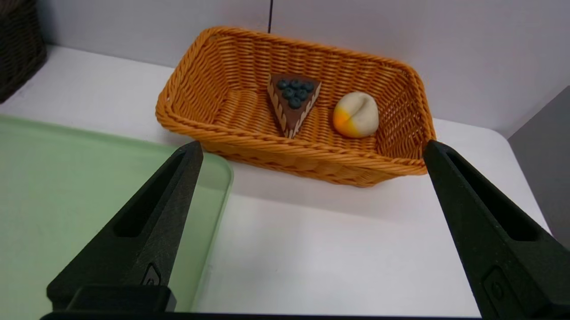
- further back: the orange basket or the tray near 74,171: the orange basket
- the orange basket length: 0.30 m
